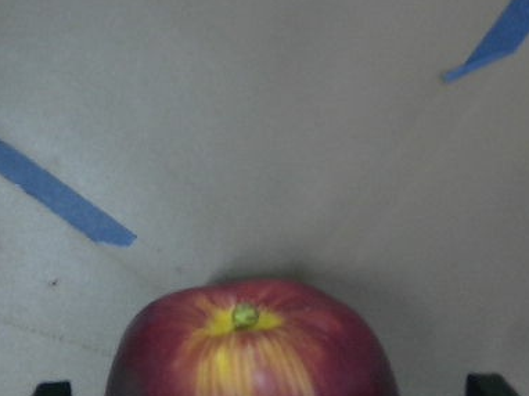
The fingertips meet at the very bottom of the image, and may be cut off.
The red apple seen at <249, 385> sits 1.5 centimetres from the gripper's fingertips.
